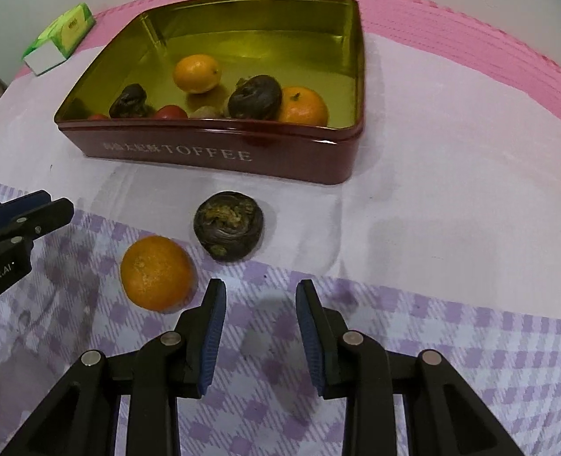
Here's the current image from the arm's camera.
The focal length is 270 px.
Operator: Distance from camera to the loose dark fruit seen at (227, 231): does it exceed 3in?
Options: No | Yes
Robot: Yes
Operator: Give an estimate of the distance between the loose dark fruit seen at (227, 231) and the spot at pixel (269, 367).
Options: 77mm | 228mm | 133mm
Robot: 77mm
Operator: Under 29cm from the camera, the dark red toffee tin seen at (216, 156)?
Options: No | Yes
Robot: Yes
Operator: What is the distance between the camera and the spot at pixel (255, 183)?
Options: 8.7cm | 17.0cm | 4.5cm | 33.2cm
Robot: 17.0cm
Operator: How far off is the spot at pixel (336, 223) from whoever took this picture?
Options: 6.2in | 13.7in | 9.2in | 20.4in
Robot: 6.2in
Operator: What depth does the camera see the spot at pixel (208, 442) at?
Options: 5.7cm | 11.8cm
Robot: 11.8cm
